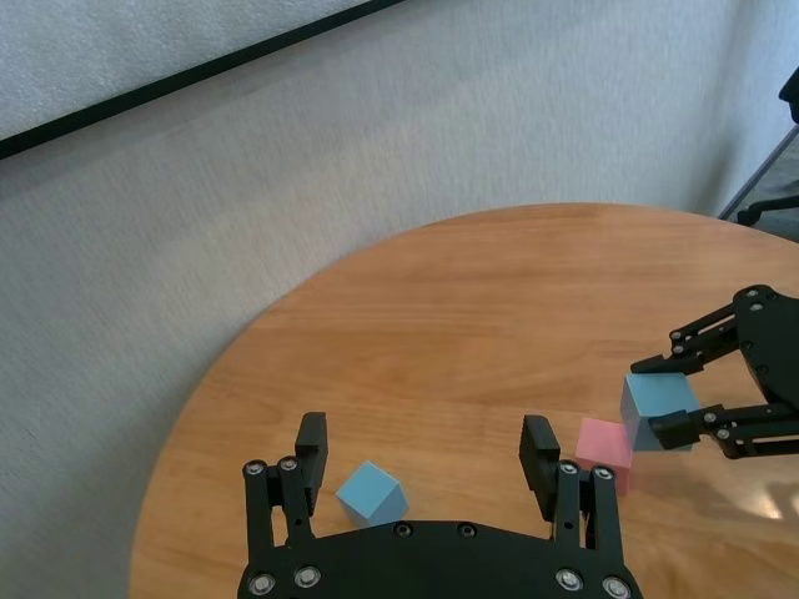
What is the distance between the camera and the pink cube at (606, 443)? 28.9 centimetres
